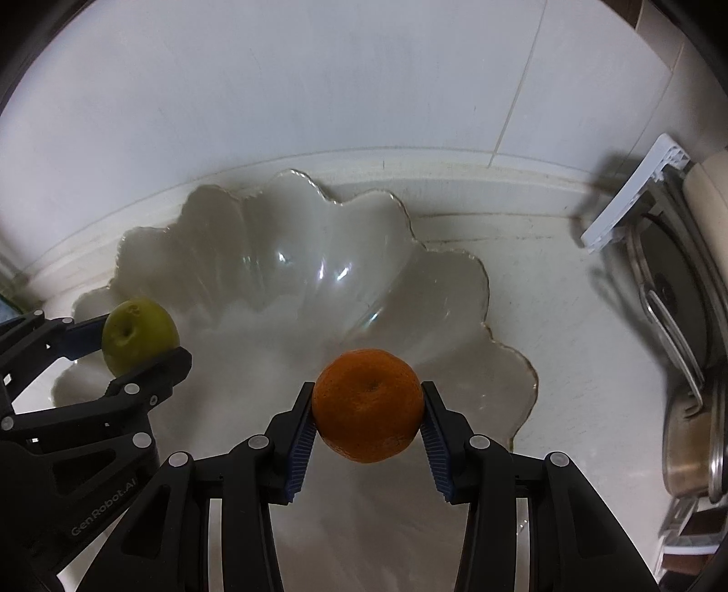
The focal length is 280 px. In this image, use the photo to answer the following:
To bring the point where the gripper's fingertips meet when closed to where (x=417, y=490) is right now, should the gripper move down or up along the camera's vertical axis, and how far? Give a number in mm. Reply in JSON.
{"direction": "down", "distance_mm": 68}

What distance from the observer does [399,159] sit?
0.632ft

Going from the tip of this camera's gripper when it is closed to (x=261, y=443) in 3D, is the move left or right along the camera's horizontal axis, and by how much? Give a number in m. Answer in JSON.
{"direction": "left", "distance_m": 0.034}

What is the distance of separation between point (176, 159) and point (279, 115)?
0.084 metres

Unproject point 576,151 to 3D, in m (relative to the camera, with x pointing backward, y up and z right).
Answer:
(-0.183, 0.158, 0.203)

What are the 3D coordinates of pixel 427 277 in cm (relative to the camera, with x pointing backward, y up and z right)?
(-14.8, 1.9, 3.2)

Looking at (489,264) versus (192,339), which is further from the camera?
(489,264)

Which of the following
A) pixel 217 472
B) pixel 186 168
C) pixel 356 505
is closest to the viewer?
pixel 217 472

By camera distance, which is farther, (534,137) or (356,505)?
(534,137)

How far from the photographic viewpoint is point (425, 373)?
15.3 cm

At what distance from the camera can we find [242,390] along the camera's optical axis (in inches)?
6.47

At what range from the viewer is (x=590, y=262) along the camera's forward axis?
0.234 metres

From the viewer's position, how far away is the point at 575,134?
0.163 metres

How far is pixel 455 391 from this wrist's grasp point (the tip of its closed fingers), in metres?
0.045

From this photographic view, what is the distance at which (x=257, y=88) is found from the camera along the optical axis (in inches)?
4.69

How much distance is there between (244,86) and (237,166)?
0.066 meters

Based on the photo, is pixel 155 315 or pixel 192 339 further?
pixel 192 339

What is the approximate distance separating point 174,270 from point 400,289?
155 mm

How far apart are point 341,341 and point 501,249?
0.166m

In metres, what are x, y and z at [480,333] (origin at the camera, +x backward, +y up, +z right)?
(-0.132, -0.010, 0.056)

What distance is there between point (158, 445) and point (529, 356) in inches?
11.10

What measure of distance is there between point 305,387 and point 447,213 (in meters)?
0.200

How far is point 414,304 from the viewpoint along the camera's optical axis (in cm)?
15.5

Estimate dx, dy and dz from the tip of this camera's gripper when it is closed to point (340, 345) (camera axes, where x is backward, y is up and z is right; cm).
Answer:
(-4.8, 1.6, -1.9)

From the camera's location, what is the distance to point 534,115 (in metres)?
0.153

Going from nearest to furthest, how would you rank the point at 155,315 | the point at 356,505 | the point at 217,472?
the point at 217,472, the point at 155,315, the point at 356,505

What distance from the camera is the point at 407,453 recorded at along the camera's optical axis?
14.6 centimetres
